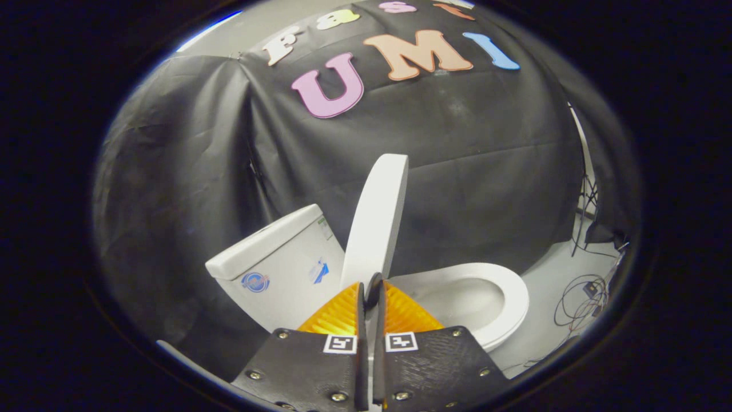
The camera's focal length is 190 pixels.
### Is the seat located at (x=512, y=297) more remote from the camera than the surface at (x=377, y=103)? (yes/no)
No

### Is the tank located at (x=274, y=263) more remote from the camera than the surface at (x=327, y=103)? (yes/no)
No

### Is the surface at (x=310, y=276) more remote from the camera than the surface at (x=243, y=194)? (yes/no)
No

### Is the surface at (x=432, y=175) more remote from the camera than the surface at (x=301, y=303)? (yes/no)
Yes

### The tank located at (x=274, y=263) and the surface at (x=301, y=303): distance? A rough figure will do. Say it as you would aloud.
Eleven centimetres

### What's the depth of the surface at (x=499, y=309) in this frame? A rough figure will do. Say it as you would aloud.
Twenty-nine centimetres

### What distance is there between the surface at (x=243, y=194) and the seat located at (x=512, y=297)? A rough figure will do. Say it as you would aloud.
Eighty-nine centimetres

